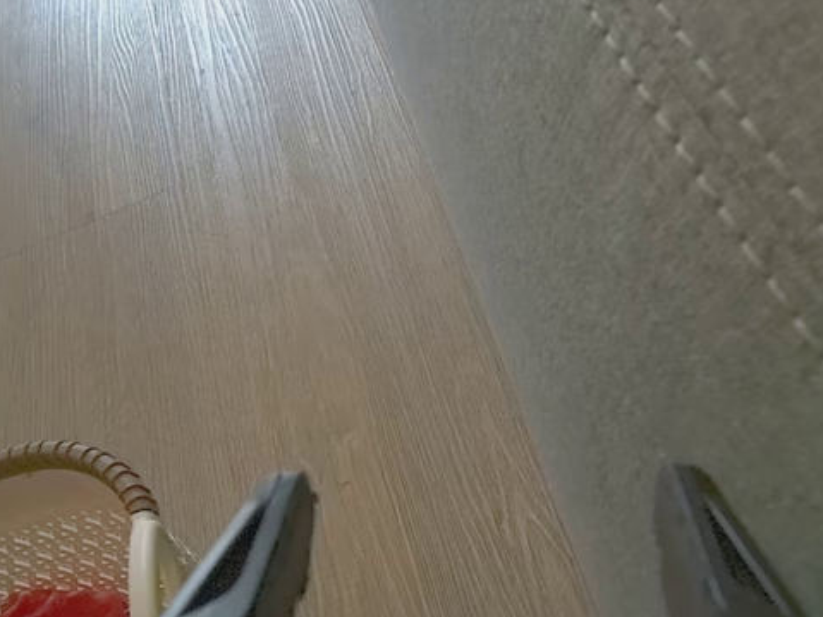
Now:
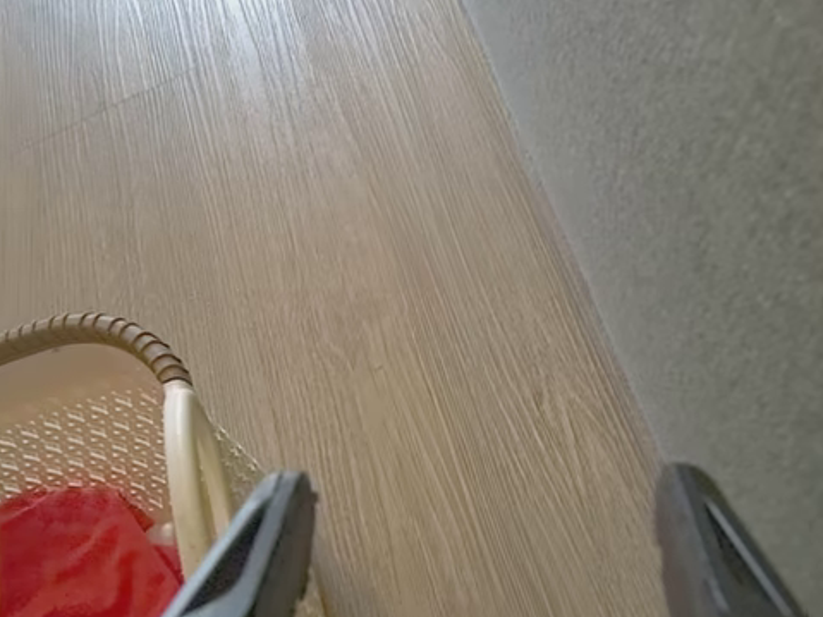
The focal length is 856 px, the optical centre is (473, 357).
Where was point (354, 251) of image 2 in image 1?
[326, 367]
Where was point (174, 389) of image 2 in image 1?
[141, 519]
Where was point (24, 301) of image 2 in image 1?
[2, 406]
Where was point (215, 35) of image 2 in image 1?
[202, 153]
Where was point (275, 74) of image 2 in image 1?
[257, 194]
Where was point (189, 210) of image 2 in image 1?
[169, 321]
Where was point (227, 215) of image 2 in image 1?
[205, 328]
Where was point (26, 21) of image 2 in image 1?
[21, 131]
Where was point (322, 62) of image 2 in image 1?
[302, 183]
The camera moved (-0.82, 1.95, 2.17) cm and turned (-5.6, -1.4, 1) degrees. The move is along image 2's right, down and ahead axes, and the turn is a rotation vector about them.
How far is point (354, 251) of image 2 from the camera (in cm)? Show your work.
Match in image 1: (326, 367)
Lens distortion: small
Without the rotation = (326, 367) rotated by (5.6, 1.4, -1) degrees = (346, 286)
Parallax in y = 286 - 251 = 35 px
Pixels from centre = 286 - 357 = -71 px
Depth = (focal length * move down - pixels from centre * move ahead) / parallax = (856 * 1.95 - (-71) * 2.17) / 35 = (1669.2 - (-154.07)) / 35 = 1823.27 / 35 = 52.1 cm
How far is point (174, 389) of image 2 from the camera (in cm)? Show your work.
Match in image 1: (141, 519)
Lens distortion: small
Without the rotation = (141, 519) rotated by (5.6, 1.4, -1) degrees = (171, 438)
Parallax in y = 438 - 389 = 49 px
Pixels from centre = 438 - 357 = 81 px
Depth = (focal length * move down - pixels from centre * move ahead) / parallax = (856 * 1.95 - 81 * 2.17) / 49 = (1669.2 - 175.77) / 49 = 1493.43 / 49 = 30.5 cm
